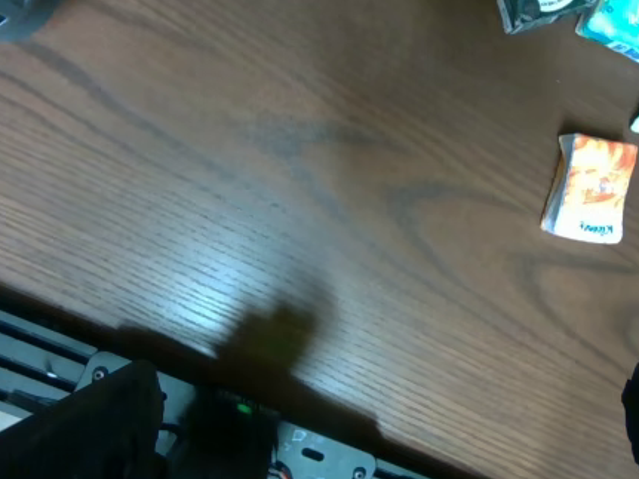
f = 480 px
how far forward must the claw go to be level with the crinkled packet @ (598, 162)
(in mm) Roughly is fine.
247 mm.
State the lateral offset of the crinkled packet @ (598, 162) with respect to the gripper tips. (in mm) Roughly is fine.
145 mm to the right.
